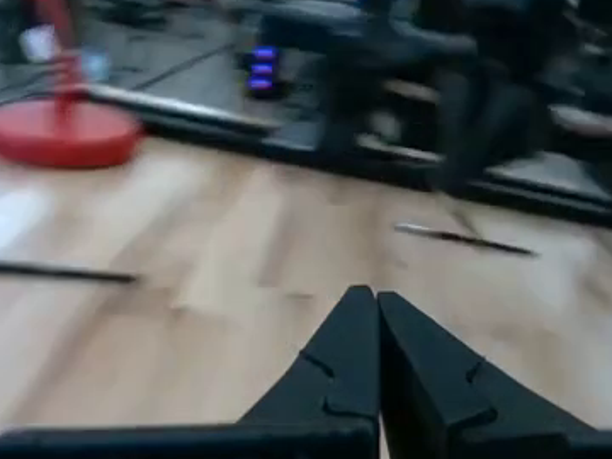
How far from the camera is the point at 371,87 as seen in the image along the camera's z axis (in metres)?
0.611

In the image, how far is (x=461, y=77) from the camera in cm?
35.9

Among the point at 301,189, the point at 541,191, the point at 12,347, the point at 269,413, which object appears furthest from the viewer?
the point at 541,191

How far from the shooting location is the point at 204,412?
0.286 metres

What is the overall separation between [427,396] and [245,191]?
502 millimetres

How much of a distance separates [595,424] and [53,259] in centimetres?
36.9

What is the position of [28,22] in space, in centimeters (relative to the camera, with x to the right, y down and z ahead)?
(-175.2, -130.6, 350.5)

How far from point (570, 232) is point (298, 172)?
32.3 centimetres

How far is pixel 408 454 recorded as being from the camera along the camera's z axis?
0.078m

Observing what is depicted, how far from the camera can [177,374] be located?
30.8 centimetres

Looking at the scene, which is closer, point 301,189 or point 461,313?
point 461,313

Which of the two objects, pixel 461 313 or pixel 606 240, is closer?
pixel 461 313

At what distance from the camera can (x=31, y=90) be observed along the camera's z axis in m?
0.661

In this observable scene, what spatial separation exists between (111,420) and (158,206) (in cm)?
25.2

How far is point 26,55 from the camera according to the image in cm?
320.1

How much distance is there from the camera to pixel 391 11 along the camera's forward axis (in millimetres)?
575

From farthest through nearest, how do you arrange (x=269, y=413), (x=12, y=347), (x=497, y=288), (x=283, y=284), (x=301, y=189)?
(x=301, y=189) → (x=497, y=288) → (x=283, y=284) → (x=12, y=347) → (x=269, y=413)

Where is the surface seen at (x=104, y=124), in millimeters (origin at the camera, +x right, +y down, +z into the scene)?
(-211, -110, 584)

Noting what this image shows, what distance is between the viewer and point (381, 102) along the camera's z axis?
2.064 feet

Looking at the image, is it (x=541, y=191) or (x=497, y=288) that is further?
(x=541, y=191)

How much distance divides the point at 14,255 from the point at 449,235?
0.381m

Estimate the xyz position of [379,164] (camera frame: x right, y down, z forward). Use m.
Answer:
(0.088, -0.078, 0.652)

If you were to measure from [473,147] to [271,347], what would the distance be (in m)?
0.179
